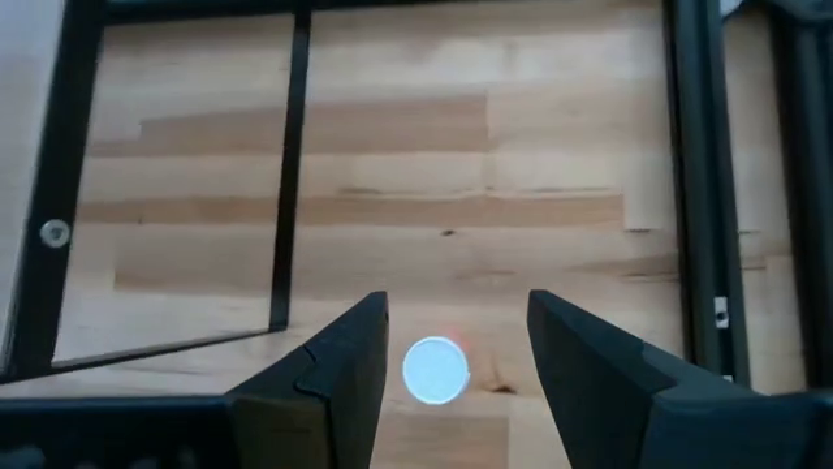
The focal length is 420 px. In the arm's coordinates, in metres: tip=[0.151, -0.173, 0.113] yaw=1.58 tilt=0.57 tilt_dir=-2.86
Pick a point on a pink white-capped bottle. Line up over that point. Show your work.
Pink white-capped bottle: pixel (436, 371)
Spot straight below the gripper: (482, 310)
Offset right in the picture ≈ -0.017 m
Offset up in the picture ≈ -0.026 m
Picture right, in the arm's axes = (cos(yaw), sin(yaw)) = (cos(1.58), sin(1.58)) = (-0.009, 1.000)
Picture up, in the arm's axes = (-sin(yaw), cos(yaw)) = (-1.000, -0.009)
Move = offset right × picture right + offset up × picture up = -0.017 × (-0.009, 1.000) + (-0.026) × (-1.000, -0.009) = (0.026, -0.017) m
Goal = tip + move = (0.151, -0.173) + (0.026, -0.017) = (0.177, -0.190) m
Length of the move = √(0.026² + (-0.017)²) = 0.031 m
Lined up to begin with (within 0.02 m)? 0.031 ≥ 0.02, so no
